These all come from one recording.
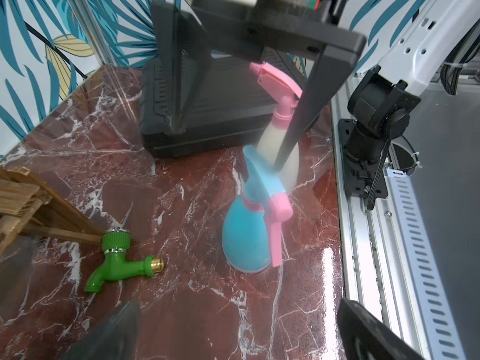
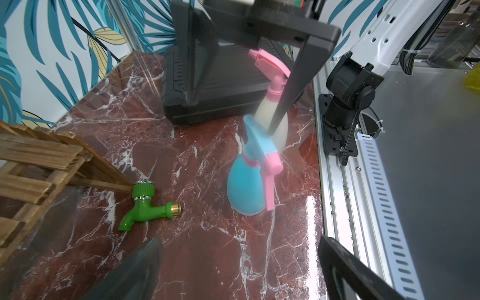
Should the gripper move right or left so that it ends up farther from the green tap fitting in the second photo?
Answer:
Right
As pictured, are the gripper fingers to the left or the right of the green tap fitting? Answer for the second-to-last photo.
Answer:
Right
